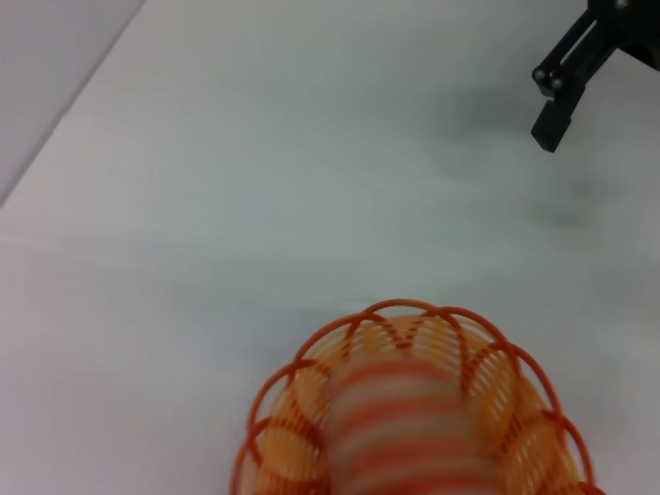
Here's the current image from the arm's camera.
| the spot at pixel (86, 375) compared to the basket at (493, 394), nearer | basket at (493, 394) |
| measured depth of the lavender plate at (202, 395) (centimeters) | Can't see any lavender plate |
